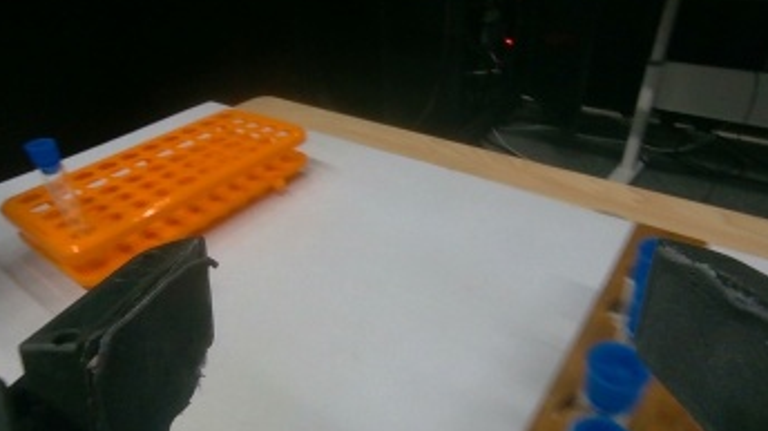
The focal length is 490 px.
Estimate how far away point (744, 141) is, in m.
1.79
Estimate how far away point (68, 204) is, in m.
0.33
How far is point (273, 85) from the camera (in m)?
1.66
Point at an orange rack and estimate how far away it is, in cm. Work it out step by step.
Location: (157, 193)
Edge pixels: (36, 247), (304, 136)
Span in pixels = sqrt((304 - 36)**2 + (247 - 136)**2) = 290 px
Real span ~ 24.0 cm
Distance = focal length * real span / span in pixels = 490 * 24.0 / 290 = 40.6 cm
